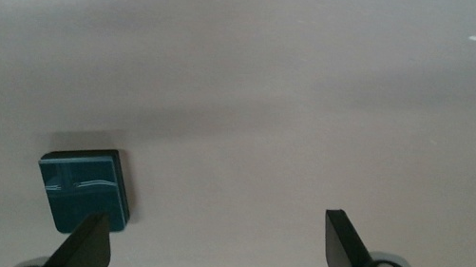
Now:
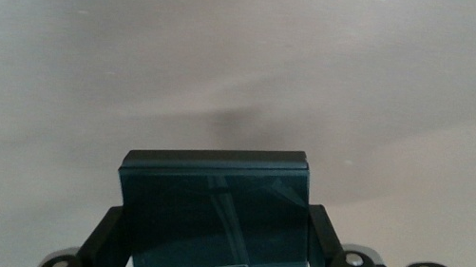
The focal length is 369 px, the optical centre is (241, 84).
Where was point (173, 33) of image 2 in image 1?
[353, 42]
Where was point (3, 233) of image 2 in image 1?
[200, 158]
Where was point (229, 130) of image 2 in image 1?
[369, 108]
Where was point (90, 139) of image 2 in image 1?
[282, 100]
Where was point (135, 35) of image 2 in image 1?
[331, 40]
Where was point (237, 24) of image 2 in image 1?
[392, 42]
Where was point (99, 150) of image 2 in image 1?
[285, 109]
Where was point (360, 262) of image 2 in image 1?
on the gripper
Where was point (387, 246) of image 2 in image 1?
[453, 212]
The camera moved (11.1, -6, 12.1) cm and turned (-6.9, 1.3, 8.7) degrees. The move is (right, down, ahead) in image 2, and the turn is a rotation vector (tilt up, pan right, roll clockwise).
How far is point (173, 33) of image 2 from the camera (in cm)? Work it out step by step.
Same point in image 1: (353, 42)
Lens distortion: small
Corrected for the turn = (353, 42) rotated by (6.9, -1.3, -8.7) degrees = (335, -20)
Disparity in x = 335 − 173 = 162 px
Pixels from centre = 335 − 241 = 94 px
Depth = (focal length × move right − pixels from centre × move ahead) ÷ disparity = (369 × 11.1 − 94 × 12.1) ÷ 162 = (4095.9 − 1137.4) ÷ 162 = 2958.5 ÷ 162 = 18.3 cm
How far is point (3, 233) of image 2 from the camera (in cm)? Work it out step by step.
Same point in image 1: (200, 158)
Lens distortion: small
Corrected for the turn = (200, 158) rotated by (6.9, -1.3, -8.7) degrees = (200, 119)
Disparity in x = 200 − 3 = 197 px
Pixels from centre = 200 − 241 = -41 px
Depth = (focal length × move right − pixels from centre × move ahead) ÷ disparity = (369 × 11.1 − (-41) × 12.1) ÷ 197 = (4095.9 − (-496.1)) ÷ 197 = 4592 ÷ 197 = 23.3 cm
